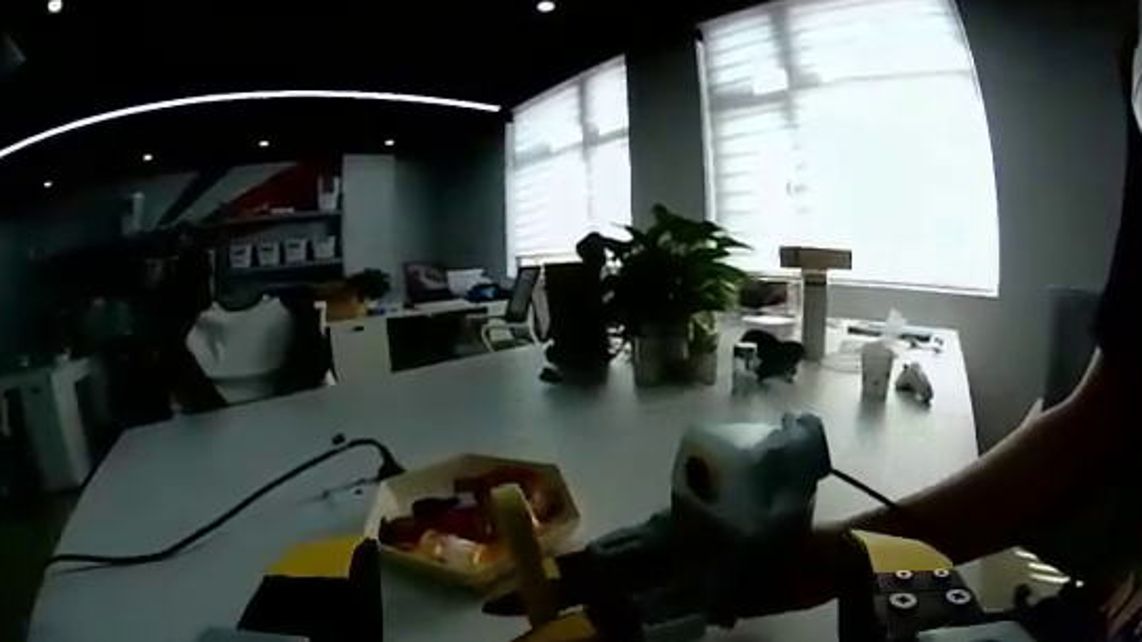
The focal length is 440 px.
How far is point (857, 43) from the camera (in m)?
1.697
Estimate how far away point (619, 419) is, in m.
0.696
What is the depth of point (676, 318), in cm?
89.1
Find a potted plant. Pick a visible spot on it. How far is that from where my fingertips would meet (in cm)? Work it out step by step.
Where the fingertips would meet: pixel (602, 517), depth ≈ 12.4 cm
Potted plant: pixel (676, 276), depth ≈ 88.7 cm
Ahead = object depth − fingertip depth = 88.7 − 12.4 = 76.3 cm
Right of the fingertips ≈ 13.5 cm
Down from the fingertips ≈ -19.4 cm
Distance = √(ahead² + right² + down²) = √(76.3² + 13.5² + (-19.4)²) = 79.9 cm
